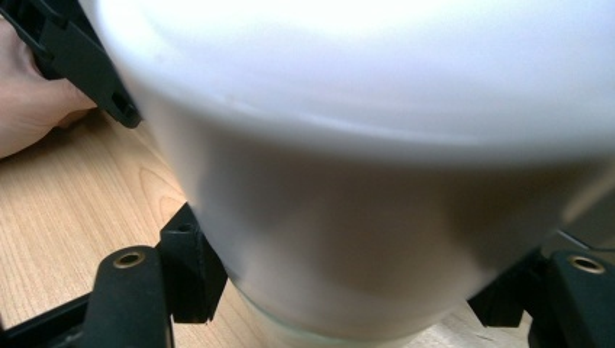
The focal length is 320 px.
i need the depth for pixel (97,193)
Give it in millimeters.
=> 166 mm
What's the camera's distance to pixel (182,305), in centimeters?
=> 7.4 cm
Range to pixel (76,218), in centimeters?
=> 15.8 cm
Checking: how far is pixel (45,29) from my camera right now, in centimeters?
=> 14.1 cm
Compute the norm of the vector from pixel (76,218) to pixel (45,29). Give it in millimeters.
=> 89 mm
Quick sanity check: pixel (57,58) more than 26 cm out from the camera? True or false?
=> false
